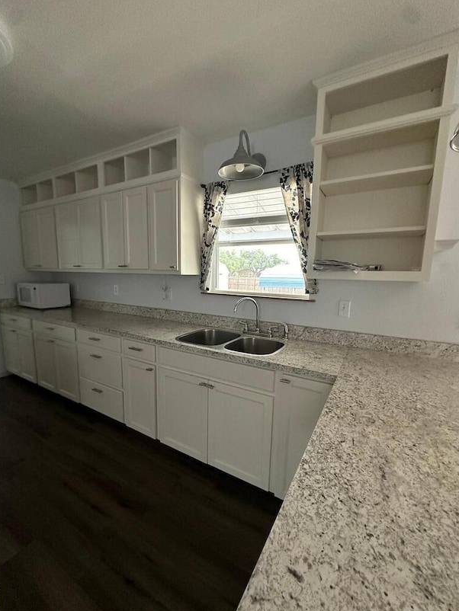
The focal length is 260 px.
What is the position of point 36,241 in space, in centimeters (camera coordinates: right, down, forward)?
(-245, -80, 329)

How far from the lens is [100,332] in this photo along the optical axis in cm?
228

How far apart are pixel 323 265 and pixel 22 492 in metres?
2.37

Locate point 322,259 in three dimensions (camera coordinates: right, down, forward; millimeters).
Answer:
(626, -310, 1783)

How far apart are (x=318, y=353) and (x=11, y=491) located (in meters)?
2.13

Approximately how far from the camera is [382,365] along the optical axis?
4.70 feet

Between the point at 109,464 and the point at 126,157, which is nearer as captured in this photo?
the point at 109,464

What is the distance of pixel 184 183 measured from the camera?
2150 millimetres

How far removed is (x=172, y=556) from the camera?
127cm

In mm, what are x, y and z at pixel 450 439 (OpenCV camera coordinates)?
(660, 403, 778)

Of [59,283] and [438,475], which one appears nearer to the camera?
[438,475]

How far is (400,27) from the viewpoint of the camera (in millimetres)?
1218

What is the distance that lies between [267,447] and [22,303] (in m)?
3.42

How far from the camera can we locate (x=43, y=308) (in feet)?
10.2

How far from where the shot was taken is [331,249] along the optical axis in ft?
5.93

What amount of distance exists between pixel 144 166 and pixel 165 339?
1723mm

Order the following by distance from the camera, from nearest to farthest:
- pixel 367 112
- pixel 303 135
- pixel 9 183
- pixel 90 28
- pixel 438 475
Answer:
1. pixel 438 475
2. pixel 90 28
3. pixel 367 112
4. pixel 303 135
5. pixel 9 183

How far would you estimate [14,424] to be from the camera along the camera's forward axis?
90.9 inches

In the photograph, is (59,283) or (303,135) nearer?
(303,135)

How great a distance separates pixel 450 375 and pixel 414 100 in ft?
5.01

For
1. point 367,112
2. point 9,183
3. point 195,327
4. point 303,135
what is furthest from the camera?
point 9,183

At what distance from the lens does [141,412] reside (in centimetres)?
212

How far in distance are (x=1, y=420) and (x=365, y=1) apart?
3.75 meters
